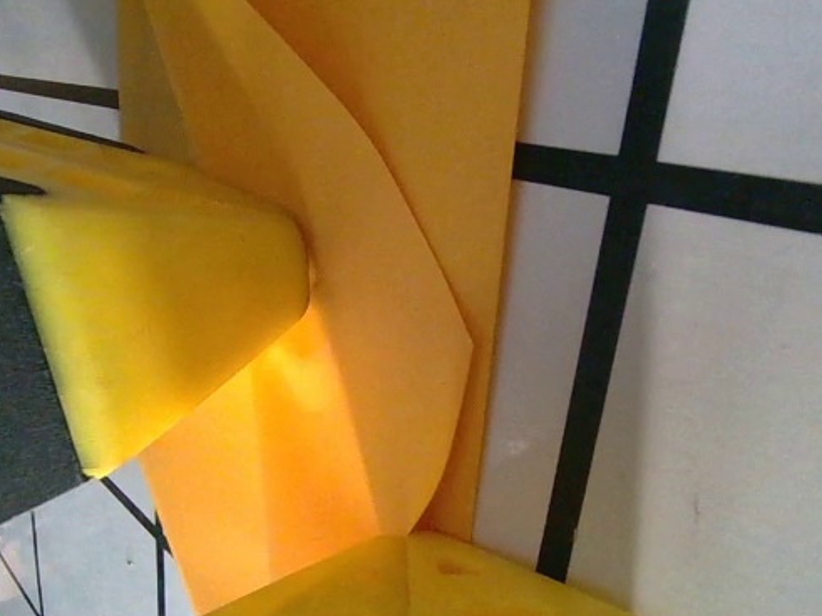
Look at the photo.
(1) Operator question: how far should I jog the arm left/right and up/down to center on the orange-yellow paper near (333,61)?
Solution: left by 0.4 in, up by 2.5 in
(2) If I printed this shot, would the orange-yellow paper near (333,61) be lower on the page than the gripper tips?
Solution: no
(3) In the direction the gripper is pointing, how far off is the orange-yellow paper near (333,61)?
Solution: 1.0 in
